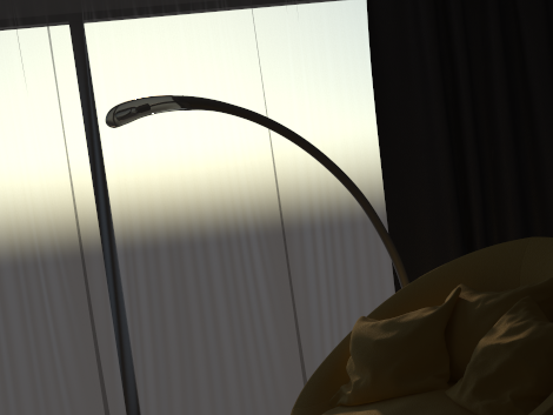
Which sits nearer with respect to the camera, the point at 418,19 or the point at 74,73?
the point at 418,19

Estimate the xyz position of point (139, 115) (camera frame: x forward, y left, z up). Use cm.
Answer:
(438, 53, 36)

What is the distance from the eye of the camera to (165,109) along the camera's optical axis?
4.45 metres

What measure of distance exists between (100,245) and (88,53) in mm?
1047

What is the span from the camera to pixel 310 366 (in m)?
5.98

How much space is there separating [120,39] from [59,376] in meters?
1.90

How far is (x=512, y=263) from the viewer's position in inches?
168

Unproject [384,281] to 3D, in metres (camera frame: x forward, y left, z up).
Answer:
(5.96, -0.61, -0.43)

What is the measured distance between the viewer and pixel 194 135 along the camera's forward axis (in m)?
6.00

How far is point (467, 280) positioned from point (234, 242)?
190cm

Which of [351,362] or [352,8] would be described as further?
[352,8]

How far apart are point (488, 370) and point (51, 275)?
3.11 m

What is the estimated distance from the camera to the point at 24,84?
19.9 feet

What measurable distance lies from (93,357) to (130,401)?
312mm

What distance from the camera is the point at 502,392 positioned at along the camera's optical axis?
3522 mm

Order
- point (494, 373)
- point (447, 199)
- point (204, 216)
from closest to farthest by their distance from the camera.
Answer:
point (494, 373) < point (447, 199) < point (204, 216)

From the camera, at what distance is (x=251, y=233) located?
19.6ft

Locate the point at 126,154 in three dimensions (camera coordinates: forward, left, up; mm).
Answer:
(6030, 805, 286)

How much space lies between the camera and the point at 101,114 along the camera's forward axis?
19.6 feet

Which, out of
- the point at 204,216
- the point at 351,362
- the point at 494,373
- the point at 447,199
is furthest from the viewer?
the point at 204,216

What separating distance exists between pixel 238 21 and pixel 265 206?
3.42 ft

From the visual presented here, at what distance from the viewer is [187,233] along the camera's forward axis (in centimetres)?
604

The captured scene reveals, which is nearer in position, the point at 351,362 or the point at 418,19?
the point at 351,362
